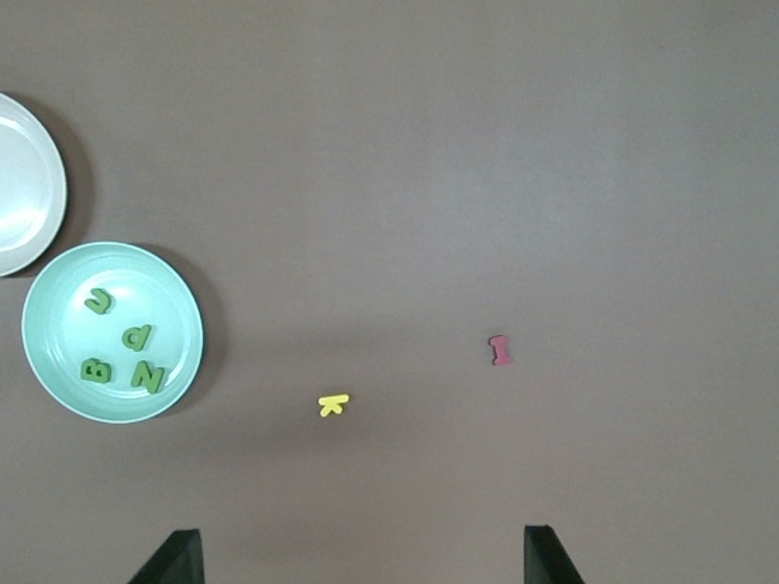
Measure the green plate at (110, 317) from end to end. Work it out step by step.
Real span: about 19.7 cm
Edges: (46, 267), (178, 398)
Apparent span = sqrt((178 - 46)^2 + (398 - 267)^2) = 186 px
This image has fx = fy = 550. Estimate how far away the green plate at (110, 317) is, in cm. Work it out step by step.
Depth = focal length * real span / apparent span = 550 * 19.7 / 186 = 58.3 cm
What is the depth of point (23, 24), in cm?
56.9
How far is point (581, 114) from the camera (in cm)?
57.1
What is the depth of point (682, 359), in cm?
60.4
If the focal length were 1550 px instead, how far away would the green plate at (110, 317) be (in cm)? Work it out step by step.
Depth = focal length * real span / apparent span = 1550 * 19.7 / 186 = 164.2 cm
